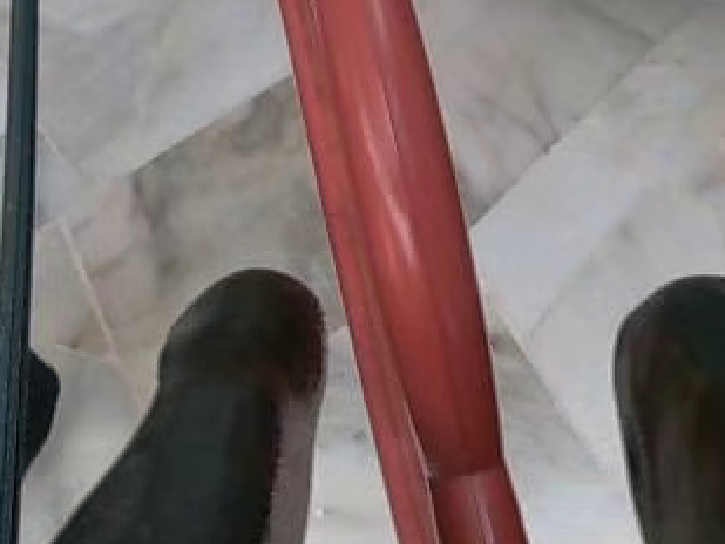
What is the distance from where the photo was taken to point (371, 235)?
3.85 inches

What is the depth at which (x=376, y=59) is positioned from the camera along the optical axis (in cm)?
9.7

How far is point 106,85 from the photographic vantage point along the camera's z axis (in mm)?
1090

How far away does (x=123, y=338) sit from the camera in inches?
36.01

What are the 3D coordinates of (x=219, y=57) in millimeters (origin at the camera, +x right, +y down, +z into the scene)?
(-163, -243, 1089)

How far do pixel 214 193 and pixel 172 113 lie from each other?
12.7cm

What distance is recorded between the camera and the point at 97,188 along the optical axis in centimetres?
101.4

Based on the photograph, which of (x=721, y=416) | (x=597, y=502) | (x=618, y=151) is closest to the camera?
(x=721, y=416)

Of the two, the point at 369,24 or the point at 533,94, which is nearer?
the point at 369,24

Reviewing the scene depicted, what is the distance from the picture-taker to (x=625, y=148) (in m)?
0.950

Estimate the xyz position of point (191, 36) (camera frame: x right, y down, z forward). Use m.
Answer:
(-0.199, -0.273, 1.113)

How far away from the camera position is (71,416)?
0.879 meters

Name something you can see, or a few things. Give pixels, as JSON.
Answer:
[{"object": "slim red plastic hanger", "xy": [402, 289]}]

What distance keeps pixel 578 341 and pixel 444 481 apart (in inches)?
30.59

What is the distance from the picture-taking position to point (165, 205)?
3.250ft

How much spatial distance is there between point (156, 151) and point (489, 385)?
97.4cm
